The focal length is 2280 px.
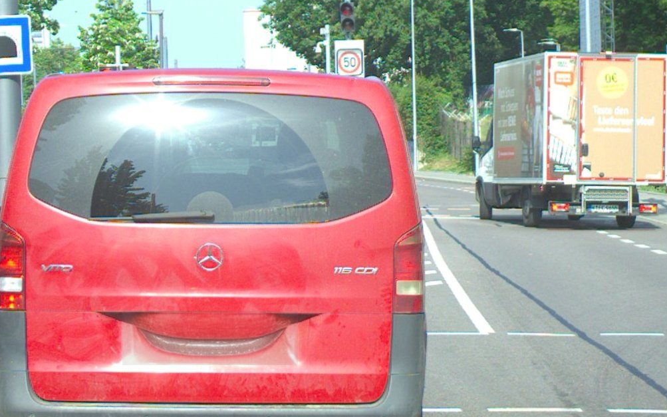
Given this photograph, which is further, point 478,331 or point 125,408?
point 478,331

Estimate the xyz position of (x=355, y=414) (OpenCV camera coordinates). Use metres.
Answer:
(0.09, 0.81, 9.09)

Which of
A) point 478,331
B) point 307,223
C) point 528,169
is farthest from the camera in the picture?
point 528,169

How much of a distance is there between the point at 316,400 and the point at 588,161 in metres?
30.1

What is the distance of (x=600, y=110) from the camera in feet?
128

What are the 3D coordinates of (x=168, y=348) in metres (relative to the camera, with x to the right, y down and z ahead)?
(-0.67, 0.57, 9.29)

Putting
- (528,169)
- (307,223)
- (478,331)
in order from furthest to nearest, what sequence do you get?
1. (528,169)
2. (478,331)
3. (307,223)

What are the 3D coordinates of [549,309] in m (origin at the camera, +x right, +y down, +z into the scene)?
(1.97, 0.91, 20.81)

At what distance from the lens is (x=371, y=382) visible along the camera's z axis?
9109 millimetres

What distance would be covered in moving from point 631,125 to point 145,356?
3049cm

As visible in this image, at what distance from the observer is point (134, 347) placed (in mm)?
9109

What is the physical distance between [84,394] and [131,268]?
0.54 meters

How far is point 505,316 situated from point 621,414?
6737mm

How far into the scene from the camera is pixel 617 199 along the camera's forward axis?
3889 centimetres

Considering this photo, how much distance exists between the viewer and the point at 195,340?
29.8ft

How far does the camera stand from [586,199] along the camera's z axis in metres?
42.2

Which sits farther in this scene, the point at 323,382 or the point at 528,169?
the point at 528,169

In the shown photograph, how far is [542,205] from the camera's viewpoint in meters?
40.8

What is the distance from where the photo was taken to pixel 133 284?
903 centimetres

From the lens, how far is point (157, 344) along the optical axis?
8.94m

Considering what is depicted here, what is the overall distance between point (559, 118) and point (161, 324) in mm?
30398

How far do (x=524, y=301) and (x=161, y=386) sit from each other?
12.6 m
